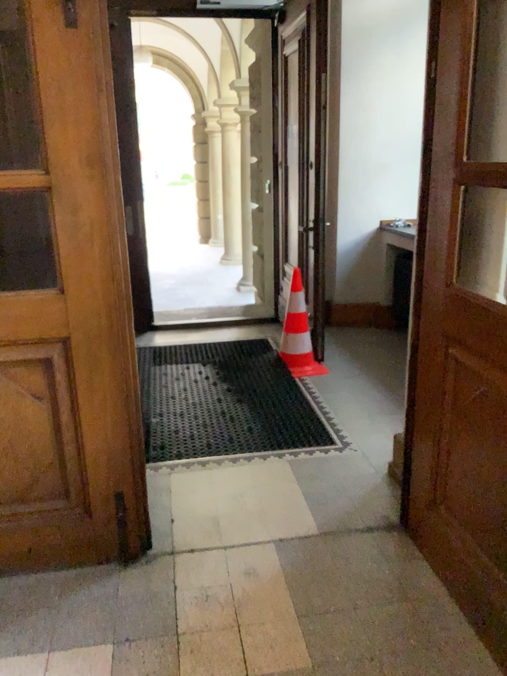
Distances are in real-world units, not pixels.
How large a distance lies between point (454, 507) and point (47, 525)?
1440 millimetres

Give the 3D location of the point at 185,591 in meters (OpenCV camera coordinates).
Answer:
(-0.24, 0.93, 2.02)

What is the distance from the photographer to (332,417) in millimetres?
3346

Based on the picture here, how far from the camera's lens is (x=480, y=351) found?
5.44ft

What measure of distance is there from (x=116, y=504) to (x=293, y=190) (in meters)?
2.78

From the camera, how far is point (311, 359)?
407 centimetres

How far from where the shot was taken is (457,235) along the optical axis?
1.98 metres

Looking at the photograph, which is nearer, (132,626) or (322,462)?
(132,626)

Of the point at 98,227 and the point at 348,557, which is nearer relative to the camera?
the point at 98,227

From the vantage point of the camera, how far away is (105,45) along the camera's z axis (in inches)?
66.3

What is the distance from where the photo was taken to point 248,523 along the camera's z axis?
2396 mm

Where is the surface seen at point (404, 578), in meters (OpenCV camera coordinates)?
(0.55, 0.90, 2.05)

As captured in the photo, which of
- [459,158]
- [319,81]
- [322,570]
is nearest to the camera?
[459,158]

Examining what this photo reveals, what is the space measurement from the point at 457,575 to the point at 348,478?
2.80 feet

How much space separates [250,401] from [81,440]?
1.72 metres

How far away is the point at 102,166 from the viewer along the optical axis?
175 cm

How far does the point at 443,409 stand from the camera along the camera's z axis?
195cm

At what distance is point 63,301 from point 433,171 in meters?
1.29

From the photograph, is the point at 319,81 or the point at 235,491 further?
the point at 319,81

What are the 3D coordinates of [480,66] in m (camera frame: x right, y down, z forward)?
(0.72, -0.83, 1.79)

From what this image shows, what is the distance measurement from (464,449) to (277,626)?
0.84m

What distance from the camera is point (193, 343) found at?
474 cm

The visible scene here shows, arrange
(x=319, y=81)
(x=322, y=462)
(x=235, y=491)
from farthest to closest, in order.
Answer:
(x=319, y=81)
(x=322, y=462)
(x=235, y=491)
